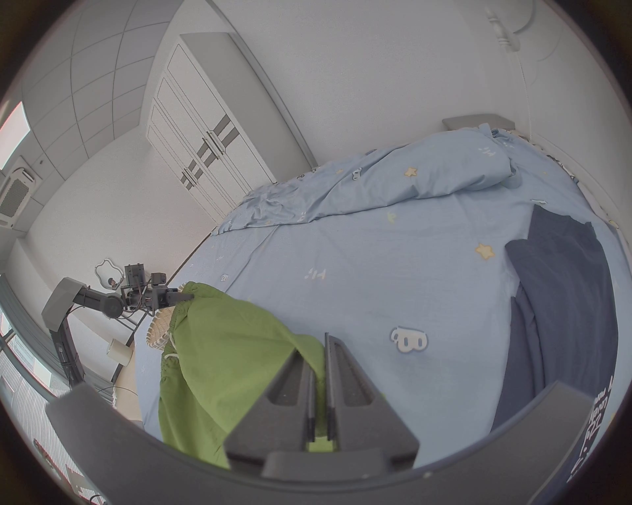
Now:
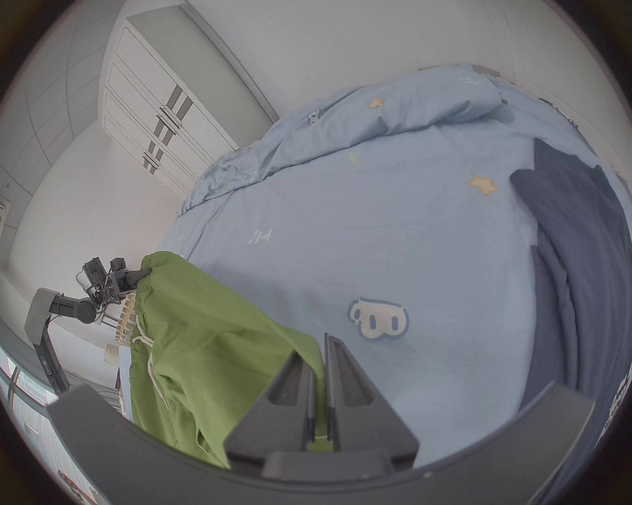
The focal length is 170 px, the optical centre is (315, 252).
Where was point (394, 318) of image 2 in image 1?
[419, 339]
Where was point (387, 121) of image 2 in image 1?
[418, 188]
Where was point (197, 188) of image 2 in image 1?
[238, 214]
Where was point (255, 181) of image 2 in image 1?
[302, 221]
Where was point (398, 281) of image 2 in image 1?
[422, 317]
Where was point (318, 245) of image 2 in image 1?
[366, 288]
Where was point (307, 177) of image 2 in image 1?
[352, 229]
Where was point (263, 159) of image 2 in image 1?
[311, 204]
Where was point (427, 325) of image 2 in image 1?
[439, 344]
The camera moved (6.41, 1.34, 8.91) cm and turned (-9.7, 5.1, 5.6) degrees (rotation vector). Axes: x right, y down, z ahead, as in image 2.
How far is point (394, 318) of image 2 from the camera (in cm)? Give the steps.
Same point in image 1: (419, 339)
Lens distortion: too large to triangulate
Depth by eye ~ 12.9 cm
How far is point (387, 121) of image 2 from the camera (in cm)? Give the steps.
Same point in image 1: (418, 188)
Lens distortion: too large to triangulate
Depth by eye ~ 26.5 cm
